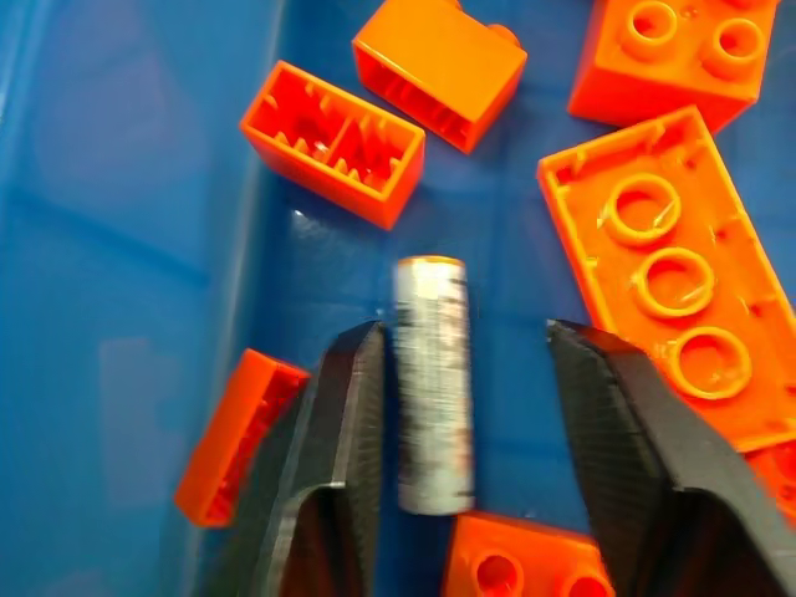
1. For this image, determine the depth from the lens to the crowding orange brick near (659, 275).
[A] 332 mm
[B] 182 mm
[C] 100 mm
[C]
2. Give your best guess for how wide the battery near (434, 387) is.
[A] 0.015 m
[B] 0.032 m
[A]
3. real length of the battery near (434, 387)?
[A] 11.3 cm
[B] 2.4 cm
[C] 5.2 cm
[C]
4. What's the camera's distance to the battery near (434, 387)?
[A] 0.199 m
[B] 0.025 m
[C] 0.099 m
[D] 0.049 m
[C]
